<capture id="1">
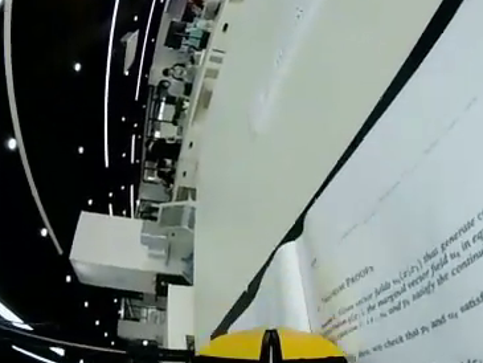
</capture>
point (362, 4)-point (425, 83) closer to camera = point (425, 83)
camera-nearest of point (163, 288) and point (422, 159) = point (422, 159)
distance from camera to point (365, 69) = 11.5cm
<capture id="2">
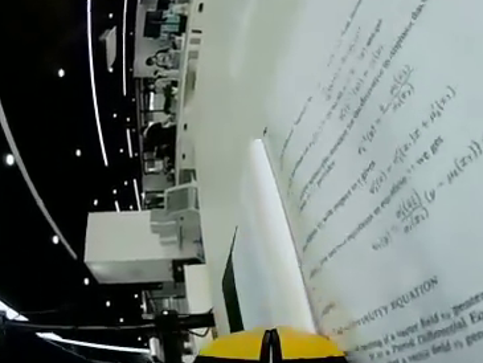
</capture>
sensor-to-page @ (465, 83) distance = 4.0cm
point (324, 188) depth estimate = 9.5cm
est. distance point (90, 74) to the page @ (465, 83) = 535.3cm
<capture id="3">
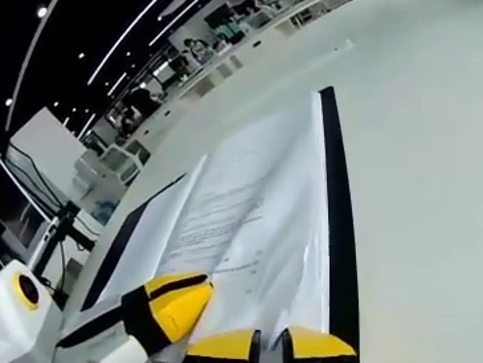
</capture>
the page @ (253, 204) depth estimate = 22.9cm
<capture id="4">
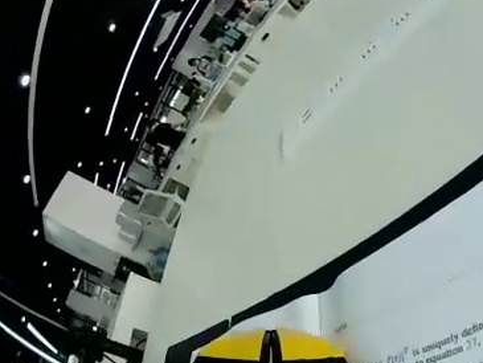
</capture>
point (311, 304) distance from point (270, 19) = 212.2cm
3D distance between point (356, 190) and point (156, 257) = 394.7cm
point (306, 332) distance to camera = 10.4cm
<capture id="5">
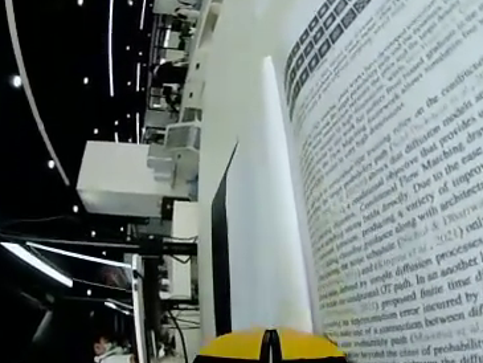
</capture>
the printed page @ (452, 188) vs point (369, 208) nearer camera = the printed page @ (452, 188)
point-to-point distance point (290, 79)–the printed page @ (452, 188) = 11.3cm
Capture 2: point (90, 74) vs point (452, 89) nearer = point (452, 89)
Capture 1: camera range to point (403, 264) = 6.5cm
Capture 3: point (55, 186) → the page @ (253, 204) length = 435.3cm
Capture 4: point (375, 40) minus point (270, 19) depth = -161.4cm
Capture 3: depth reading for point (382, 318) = 10.2cm
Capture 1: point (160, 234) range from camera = 351.1cm
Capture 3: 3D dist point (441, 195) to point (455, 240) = 3.1cm
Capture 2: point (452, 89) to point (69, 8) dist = 485.6cm
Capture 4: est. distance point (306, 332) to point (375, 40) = 22.5cm
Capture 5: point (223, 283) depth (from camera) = 30.7cm
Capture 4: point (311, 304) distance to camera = 11.0cm
